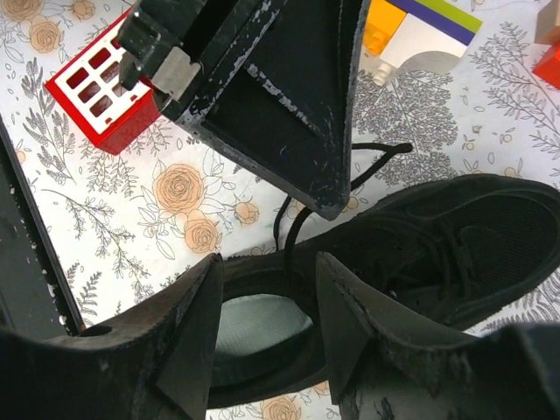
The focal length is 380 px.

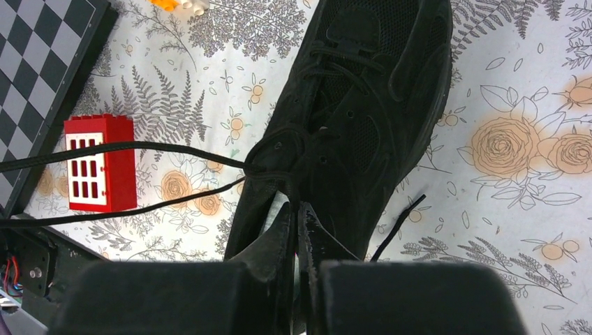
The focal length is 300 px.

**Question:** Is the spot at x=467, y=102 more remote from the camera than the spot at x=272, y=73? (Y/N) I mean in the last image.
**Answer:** N

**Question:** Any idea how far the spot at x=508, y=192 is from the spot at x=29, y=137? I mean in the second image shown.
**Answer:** 0.494 metres

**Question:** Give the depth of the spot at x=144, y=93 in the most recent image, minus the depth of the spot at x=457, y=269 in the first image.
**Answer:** 0.108 metres

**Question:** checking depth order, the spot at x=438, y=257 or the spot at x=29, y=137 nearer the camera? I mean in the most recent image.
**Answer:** the spot at x=438, y=257

